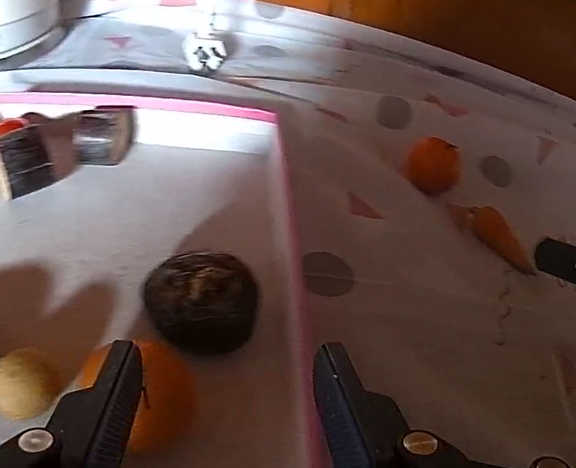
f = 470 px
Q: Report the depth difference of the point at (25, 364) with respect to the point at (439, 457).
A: 6.2 cm
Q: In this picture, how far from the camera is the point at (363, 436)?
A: 8.1 cm
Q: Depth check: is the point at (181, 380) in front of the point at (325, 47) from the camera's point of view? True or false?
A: true
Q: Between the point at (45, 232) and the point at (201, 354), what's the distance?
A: 10.0 cm
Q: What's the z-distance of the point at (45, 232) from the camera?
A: 20.4 cm
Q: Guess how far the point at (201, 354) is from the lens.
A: 18.0 cm
